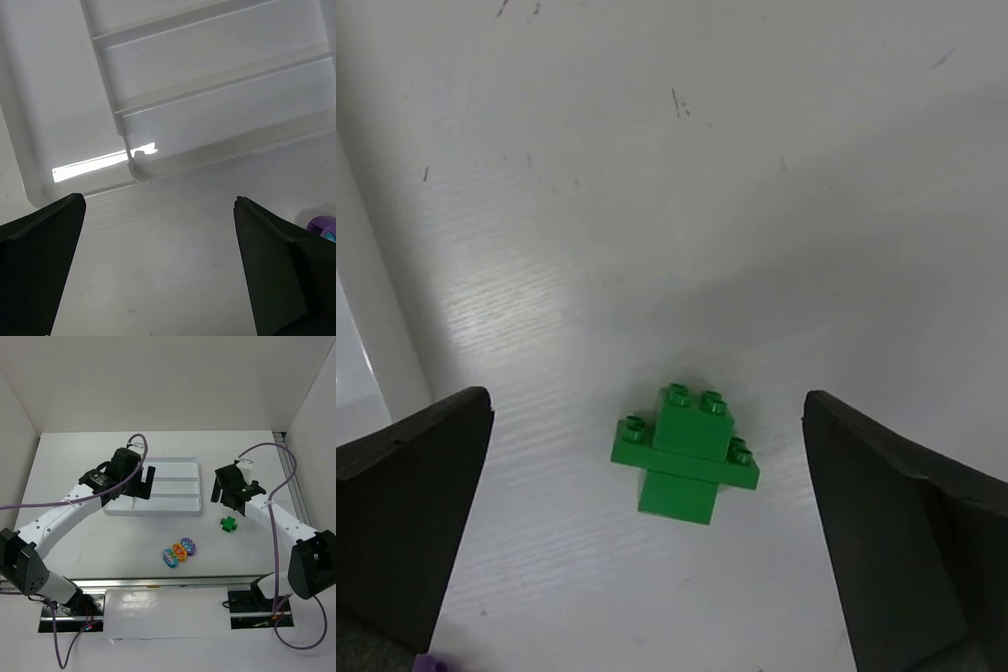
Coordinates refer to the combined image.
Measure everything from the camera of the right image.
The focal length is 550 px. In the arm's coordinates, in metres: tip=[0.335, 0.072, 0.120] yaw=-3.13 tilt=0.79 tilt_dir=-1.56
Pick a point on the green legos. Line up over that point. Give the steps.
Green legos: pixel (686, 455)
Going straight down, the gripper lands at: (653, 353)
Gap right in the image ≈ 0.016 m
Gap up in the image ≈ -0.039 m
Image right, in the arm's axes = (cos(yaw), sin(yaw)) = (cos(-3.13), sin(-3.13)) = (-1.000, -0.012)
Image up, in the arm's axes = (-sin(yaw), cos(yaw)) = (0.012, -1.000)
Move = gap right × image right + gap up × image up = 0.016 × (-1.000, -0.012) + (-0.039) × (0.012, -1.000) = (-0.016, 0.039) m
Goal = tip + move = (0.335, 0.072) + (-0.016, 0.039) = (0.319, 0.111) m
Distance to move = √((-0.016)² + 0.039²) = 0.042 m
Already lined up (within 0.02 m)? 0.042 ≥ 0.02, so no
